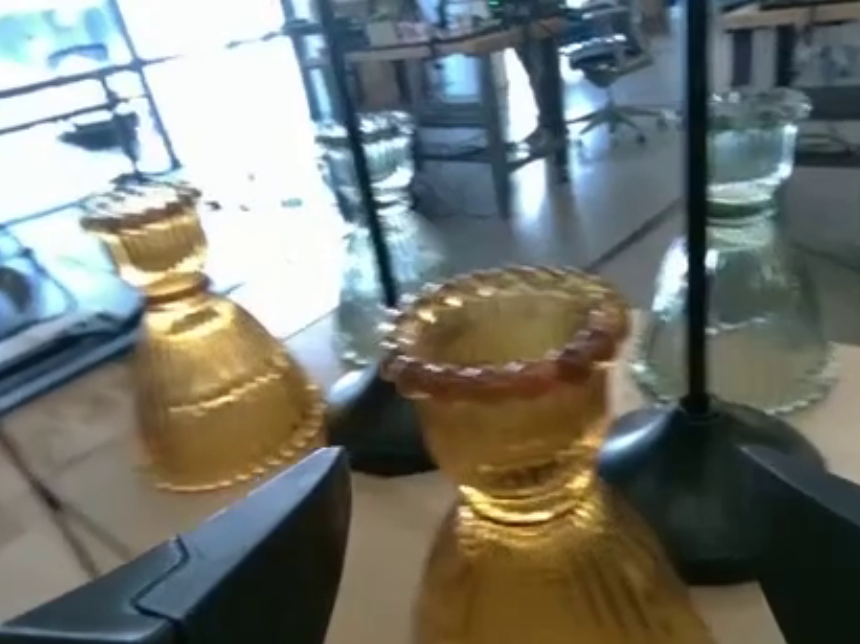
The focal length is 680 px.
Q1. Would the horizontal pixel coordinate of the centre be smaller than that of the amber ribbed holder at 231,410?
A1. no

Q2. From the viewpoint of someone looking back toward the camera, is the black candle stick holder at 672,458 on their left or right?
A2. left

